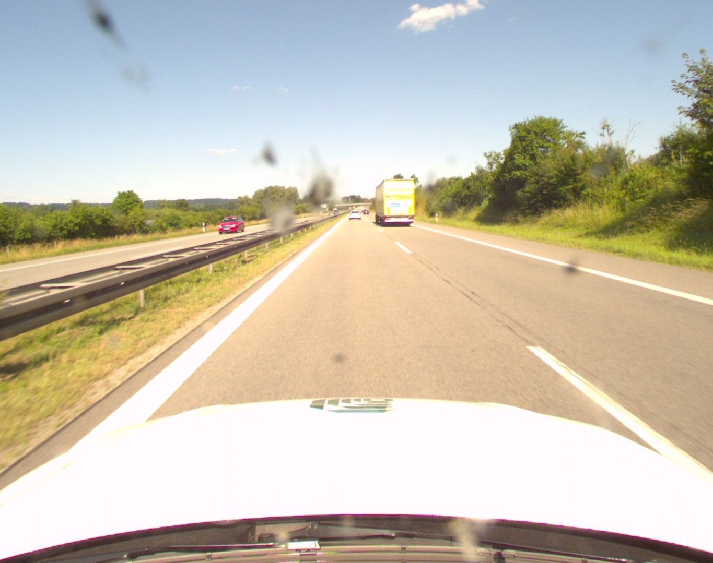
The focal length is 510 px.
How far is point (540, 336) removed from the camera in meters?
6.10

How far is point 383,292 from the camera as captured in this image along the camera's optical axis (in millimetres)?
9426

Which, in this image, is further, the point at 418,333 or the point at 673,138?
the point at 673,138

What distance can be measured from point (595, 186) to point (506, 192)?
47.5ft

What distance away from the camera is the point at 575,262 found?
1362cm

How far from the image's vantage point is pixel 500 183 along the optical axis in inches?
1622

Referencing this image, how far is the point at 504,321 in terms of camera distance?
22.5ft

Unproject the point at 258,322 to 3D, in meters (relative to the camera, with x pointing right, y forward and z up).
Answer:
(-1.35, 7.03, -0.52)

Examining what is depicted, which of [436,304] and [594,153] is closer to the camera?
[436,304]

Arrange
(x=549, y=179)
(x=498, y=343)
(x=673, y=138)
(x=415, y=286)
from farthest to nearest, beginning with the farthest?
(x=549, y=179), (x=673, y=138), (x=415, y=286), (x=498, y=343)

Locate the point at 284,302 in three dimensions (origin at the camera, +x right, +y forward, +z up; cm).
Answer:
(-119, 846, -31)

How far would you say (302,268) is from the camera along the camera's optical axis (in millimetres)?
13286

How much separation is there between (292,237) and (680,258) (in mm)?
18180

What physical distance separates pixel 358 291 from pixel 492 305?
250 cm

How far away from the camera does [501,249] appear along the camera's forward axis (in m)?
18.3

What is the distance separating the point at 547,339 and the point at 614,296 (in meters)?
3.48

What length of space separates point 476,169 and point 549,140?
14175 mm

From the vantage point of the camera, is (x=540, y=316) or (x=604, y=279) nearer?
(x=540, y=316)

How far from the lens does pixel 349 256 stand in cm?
1616

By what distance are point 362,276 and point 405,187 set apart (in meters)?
30.8

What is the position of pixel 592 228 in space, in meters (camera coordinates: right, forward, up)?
(11.52, 25.03, 2.63)

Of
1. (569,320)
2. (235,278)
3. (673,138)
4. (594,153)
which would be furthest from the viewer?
(594,153)

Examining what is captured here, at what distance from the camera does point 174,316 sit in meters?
7.33
